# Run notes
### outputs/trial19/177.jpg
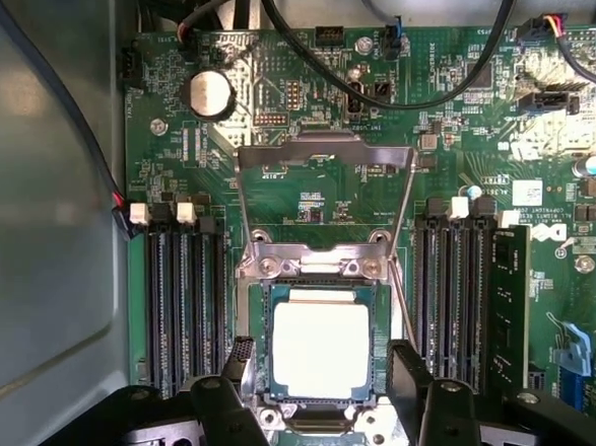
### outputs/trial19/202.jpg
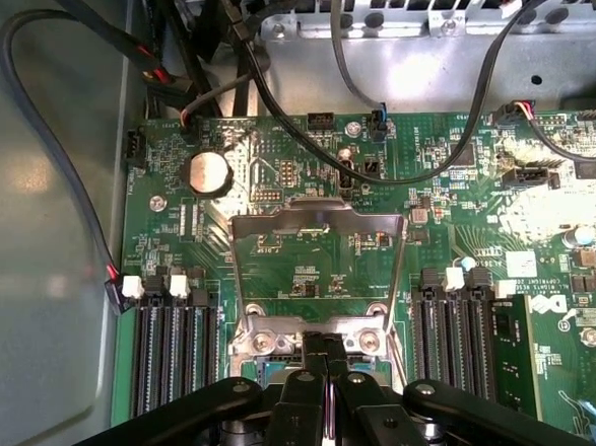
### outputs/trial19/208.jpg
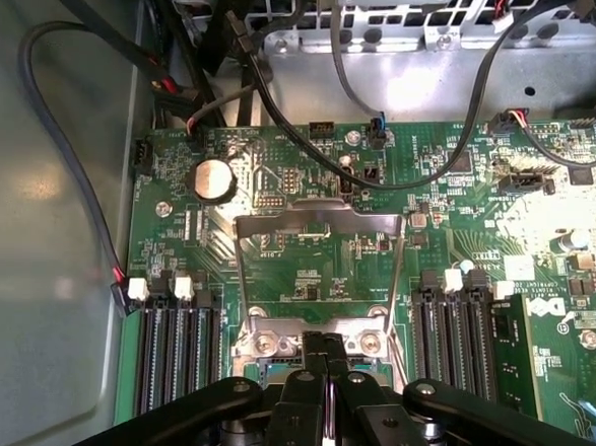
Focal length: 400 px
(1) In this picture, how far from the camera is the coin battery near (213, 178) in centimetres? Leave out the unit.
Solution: 19.4
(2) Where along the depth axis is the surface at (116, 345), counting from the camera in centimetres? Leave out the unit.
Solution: 17.7
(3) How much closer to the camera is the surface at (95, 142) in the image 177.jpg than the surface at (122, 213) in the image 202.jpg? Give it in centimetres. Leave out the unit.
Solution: 3.1
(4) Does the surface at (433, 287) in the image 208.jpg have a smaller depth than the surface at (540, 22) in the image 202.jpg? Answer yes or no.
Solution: Yes
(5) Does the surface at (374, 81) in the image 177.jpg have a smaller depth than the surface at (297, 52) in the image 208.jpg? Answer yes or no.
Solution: Yes
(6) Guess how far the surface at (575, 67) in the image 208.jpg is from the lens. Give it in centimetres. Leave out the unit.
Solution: 22.6
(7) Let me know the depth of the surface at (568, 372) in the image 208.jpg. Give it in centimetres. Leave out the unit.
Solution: 17.4
